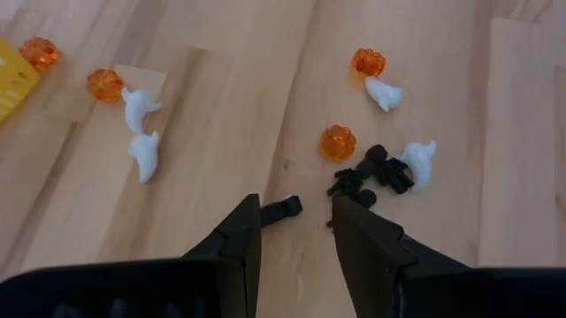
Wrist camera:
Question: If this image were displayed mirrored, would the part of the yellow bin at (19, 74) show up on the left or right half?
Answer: Right

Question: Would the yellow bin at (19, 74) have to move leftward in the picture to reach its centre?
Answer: No

